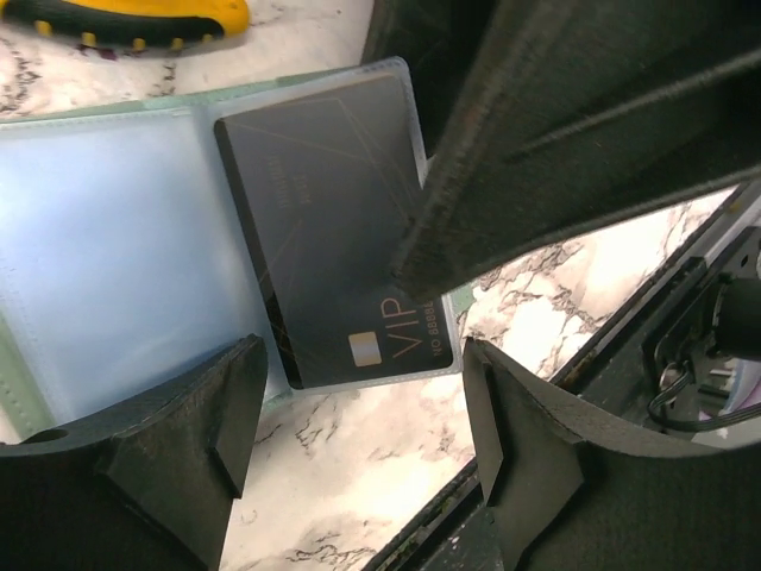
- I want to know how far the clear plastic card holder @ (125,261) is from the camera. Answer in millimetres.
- 125 millimetres
